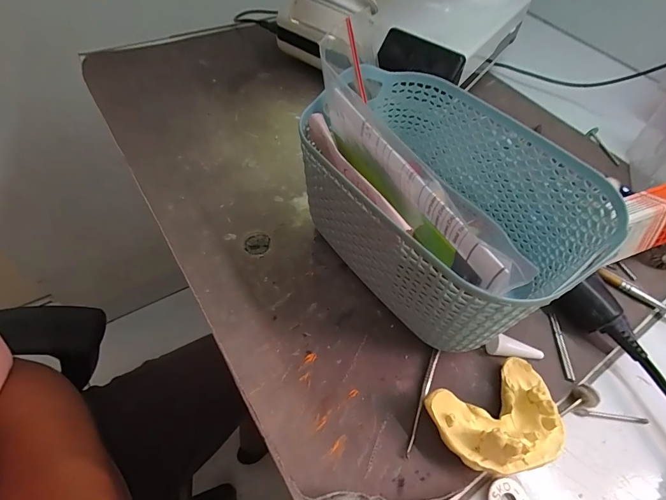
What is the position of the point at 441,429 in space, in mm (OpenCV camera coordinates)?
(55, 91, 182)

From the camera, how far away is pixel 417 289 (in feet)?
0.590

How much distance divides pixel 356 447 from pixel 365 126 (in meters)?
0.169

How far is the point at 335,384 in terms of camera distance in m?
0.206

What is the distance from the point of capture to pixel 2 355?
29.4 centimetres

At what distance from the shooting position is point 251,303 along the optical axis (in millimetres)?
230

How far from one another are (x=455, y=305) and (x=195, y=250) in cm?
17.7

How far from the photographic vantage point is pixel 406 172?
6.98 inches

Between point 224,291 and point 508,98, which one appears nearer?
point 224,291

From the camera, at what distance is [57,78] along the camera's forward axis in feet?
1.596

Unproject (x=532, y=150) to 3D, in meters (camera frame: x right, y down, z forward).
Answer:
(0.120, -0.060, 0.216)

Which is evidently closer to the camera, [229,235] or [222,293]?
[222,293]

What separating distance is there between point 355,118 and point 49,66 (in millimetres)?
505

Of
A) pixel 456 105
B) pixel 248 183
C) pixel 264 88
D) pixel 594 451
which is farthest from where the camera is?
pixel 264 88

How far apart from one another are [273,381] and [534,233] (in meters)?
0.190

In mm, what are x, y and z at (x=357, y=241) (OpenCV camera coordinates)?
(14, -5, 206)

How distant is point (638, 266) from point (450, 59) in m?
0.221

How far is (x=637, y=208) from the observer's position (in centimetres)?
24.6

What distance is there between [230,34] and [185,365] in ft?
1.471

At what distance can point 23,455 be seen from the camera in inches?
9.39

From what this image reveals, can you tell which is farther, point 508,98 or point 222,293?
point 508,98

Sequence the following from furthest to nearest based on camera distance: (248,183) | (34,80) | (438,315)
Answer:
1. (34,80)
2. (248,183)
3. (438,315)

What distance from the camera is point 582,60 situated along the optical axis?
0.588 metres
